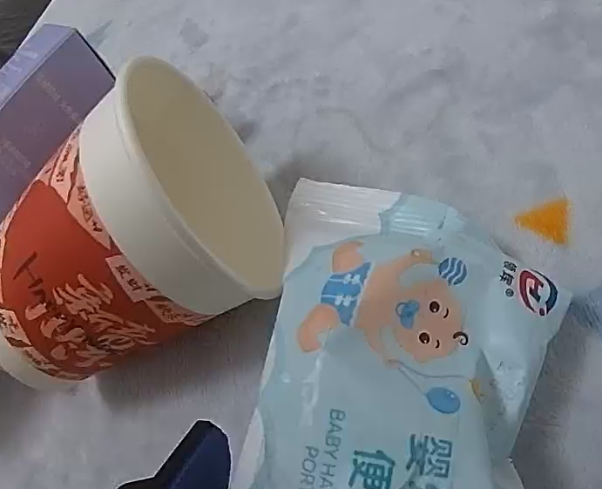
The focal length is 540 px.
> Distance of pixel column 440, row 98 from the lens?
6.7 in
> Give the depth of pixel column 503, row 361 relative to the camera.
4.0 in
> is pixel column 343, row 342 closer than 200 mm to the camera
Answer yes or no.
yes
